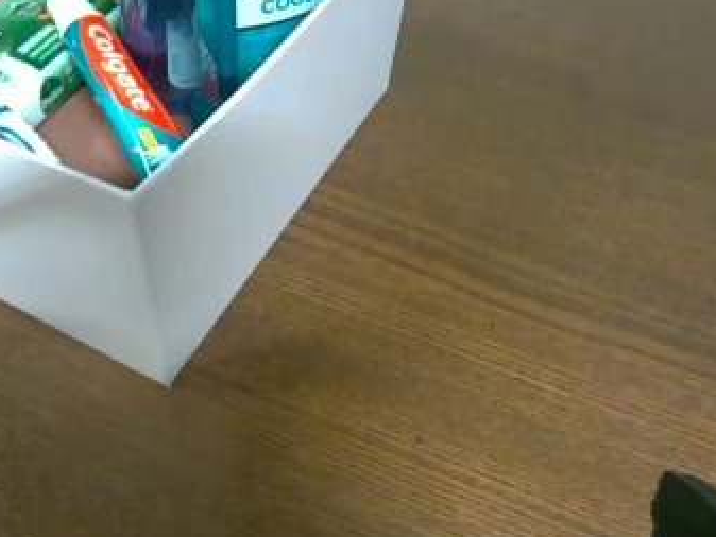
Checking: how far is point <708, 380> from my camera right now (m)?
0.257m, roughly.
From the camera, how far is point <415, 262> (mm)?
Somewhere near 273mm.
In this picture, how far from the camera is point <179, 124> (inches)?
About 11.0in.
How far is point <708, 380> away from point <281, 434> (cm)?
Just about 15.3cm.
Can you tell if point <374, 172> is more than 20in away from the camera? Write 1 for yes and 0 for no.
0
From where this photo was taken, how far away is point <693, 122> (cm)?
Point <693, 122> sits about 35.3cm away.
